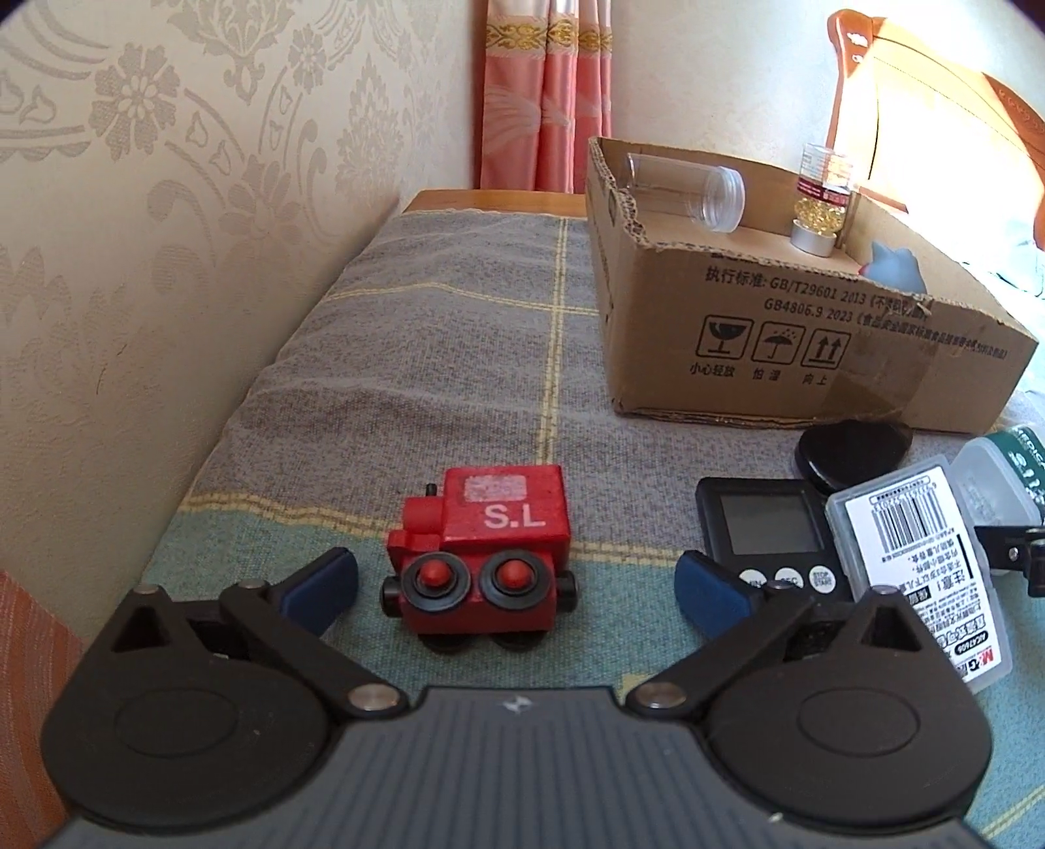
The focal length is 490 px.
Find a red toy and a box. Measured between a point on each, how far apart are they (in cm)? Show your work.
Red toy: pixel (477, 555), depth ≈ 12.4 cm
Box: pixel (731, 328), depth ≈ 16.5 cm
Difference across the image ≈ 11.4 cm
Depth difference = 16.5 - 12.4 = 4.1 cm
Straight-line distance = √(difference across the image² + depth difference²) = √(11.4² + 4.1²) = 12.1 cm
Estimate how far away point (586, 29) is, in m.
0.686
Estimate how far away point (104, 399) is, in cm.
12.3
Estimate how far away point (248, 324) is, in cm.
21.5
